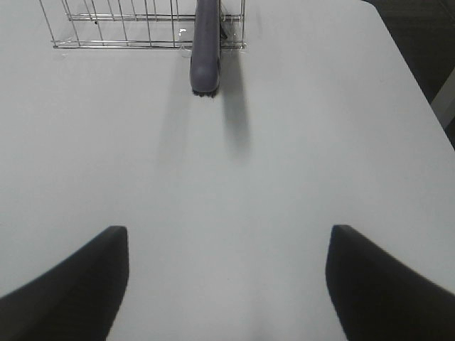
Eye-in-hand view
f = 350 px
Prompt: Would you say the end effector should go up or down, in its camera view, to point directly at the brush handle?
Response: Head up to aim at the brush handle.

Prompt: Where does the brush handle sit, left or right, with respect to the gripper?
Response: It's left for the brush handle.

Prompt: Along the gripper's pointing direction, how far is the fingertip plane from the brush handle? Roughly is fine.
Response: Roughly 286 mm.

